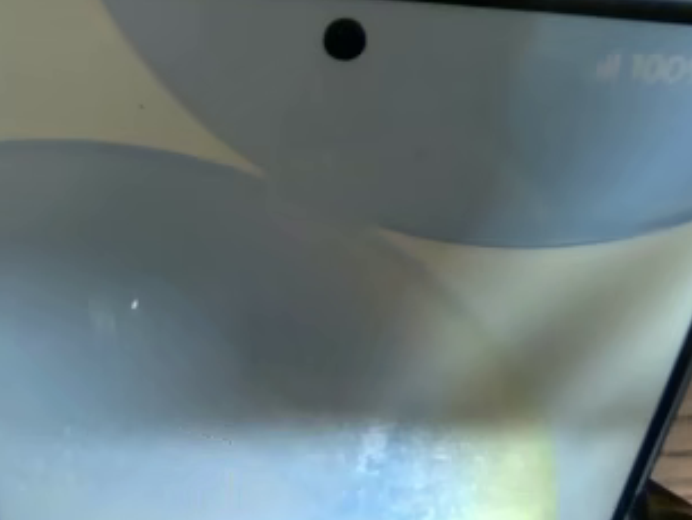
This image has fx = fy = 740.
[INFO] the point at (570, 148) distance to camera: 66 millimeters
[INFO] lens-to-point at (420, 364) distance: 75 millimeters
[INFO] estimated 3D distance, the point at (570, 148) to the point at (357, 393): 32 millimeters
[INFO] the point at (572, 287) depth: 72 millimeters
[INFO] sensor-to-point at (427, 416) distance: 79 millimeters
